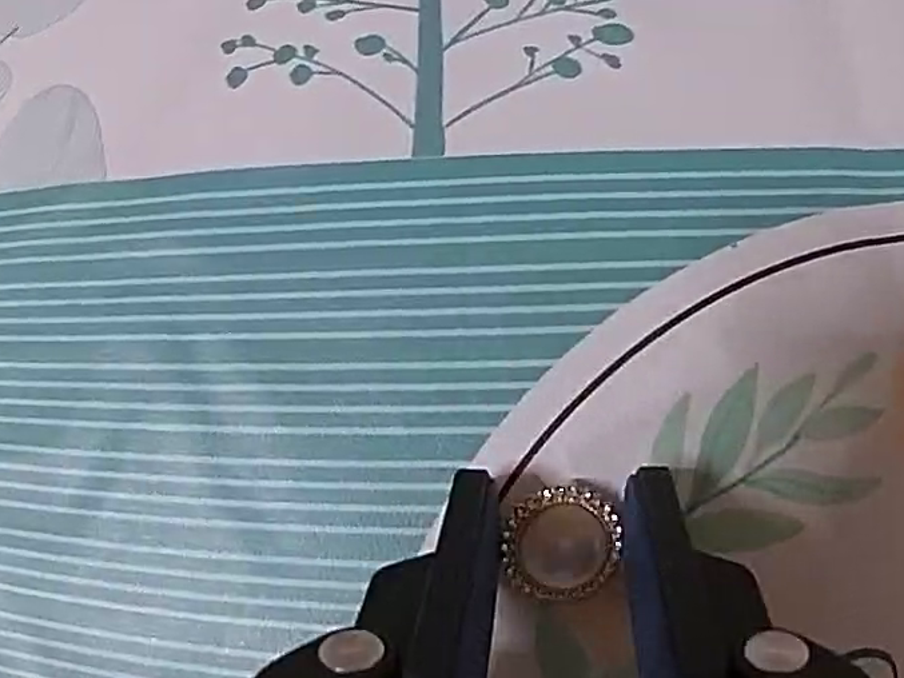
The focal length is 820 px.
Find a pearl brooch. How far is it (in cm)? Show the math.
Position in the image: (562, 545)
Endpoints: (555, 484), (566, 601)
Size in the image = √((566 − 555)² + (601 − 484)²) = 118 px
True size ≈ 1.9 cm
Depth = focal length × true size / size in the image = 820 × 1.9 / 118 = 13.2 cm
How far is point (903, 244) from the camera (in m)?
0.139
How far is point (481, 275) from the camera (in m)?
0.141
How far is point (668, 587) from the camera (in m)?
0.090
